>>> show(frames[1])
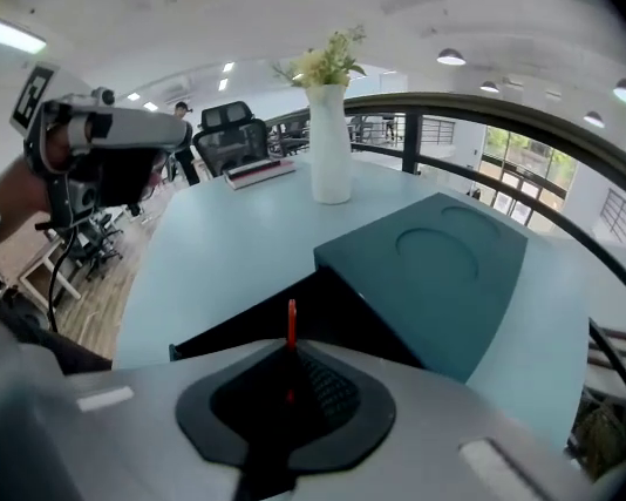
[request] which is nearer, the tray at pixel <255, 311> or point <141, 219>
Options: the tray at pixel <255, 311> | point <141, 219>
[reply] the tray at pixel <255, 311>
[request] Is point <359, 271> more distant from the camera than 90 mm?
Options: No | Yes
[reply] Yes
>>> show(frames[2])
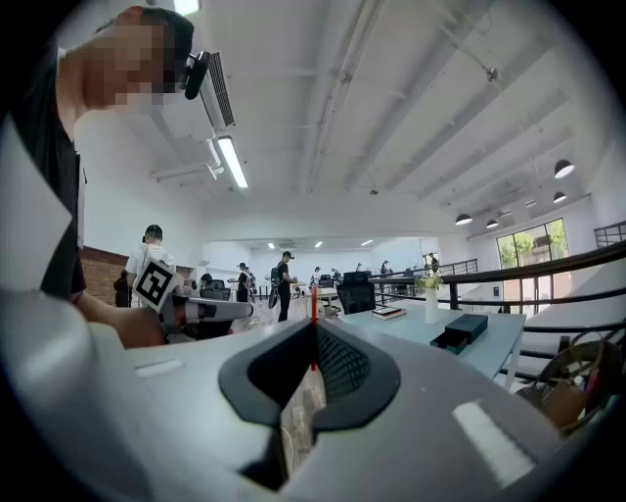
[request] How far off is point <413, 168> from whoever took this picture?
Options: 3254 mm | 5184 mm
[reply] 3254 mm
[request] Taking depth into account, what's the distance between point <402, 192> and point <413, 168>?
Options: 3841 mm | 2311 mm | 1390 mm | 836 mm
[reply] 1390 mm
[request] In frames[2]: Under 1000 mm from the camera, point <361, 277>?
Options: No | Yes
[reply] No
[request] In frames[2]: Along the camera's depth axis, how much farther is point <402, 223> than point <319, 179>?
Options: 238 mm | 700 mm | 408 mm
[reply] 700 mm
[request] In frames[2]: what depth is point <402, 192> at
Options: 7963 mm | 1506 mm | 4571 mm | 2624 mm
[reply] 4571 mm
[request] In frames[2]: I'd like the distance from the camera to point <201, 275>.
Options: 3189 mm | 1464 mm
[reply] 3189 mm
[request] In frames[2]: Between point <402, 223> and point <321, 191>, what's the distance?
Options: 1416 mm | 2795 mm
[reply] 2795 mm
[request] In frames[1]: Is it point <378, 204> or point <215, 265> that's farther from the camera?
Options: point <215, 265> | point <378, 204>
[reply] point <378, 204>
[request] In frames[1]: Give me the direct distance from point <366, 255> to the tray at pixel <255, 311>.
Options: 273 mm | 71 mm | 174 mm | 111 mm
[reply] 111 mm
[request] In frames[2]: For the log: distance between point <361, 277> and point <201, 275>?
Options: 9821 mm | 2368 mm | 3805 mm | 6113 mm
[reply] 3805 mm
